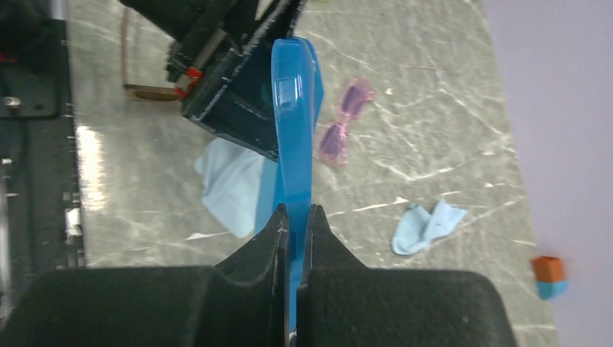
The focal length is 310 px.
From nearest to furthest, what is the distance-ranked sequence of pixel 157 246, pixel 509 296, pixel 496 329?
pixel 496 329
pixel 157 246
pixel 509 296

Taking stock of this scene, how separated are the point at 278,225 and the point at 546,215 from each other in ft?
2.097

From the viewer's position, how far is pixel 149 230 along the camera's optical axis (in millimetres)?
364

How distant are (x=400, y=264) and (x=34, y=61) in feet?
1.735

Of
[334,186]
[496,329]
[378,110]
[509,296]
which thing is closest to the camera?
[496,329]

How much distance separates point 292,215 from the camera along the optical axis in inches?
4.93

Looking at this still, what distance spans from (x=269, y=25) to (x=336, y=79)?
32.5cm

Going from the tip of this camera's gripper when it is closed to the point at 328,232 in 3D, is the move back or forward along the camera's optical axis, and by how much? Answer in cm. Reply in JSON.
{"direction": "back", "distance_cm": 4.3}

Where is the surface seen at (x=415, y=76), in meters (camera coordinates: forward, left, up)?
(0.539, -0.178, 0.164)

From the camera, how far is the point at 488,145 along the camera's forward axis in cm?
57.7

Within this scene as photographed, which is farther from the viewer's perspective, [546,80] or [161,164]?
[546,80]

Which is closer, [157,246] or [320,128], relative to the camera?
[157,246]

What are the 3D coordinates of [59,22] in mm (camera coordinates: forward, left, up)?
(362, 295, 175)

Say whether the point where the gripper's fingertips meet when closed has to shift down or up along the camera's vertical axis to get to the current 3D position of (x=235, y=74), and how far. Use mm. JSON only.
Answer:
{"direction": "up", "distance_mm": 74}

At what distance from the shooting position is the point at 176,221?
1.230 feet

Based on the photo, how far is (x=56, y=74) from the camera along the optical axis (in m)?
0.350

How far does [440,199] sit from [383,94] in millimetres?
197

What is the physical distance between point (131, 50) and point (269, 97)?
0.937ft

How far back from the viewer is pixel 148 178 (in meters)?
0.372

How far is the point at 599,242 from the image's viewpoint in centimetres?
50.2

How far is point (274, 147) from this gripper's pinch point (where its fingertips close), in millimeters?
91

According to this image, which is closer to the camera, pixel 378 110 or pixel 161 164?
pixel 161 164

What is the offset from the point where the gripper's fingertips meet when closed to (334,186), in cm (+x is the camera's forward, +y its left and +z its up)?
(30.6, -3.8, -0.3)

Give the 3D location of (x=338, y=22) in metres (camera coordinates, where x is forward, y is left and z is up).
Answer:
(0.500, -0.042, 0.239)

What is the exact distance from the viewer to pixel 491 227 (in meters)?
0.551

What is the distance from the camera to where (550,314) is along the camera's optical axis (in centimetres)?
57.1

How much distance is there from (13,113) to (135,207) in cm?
15.5
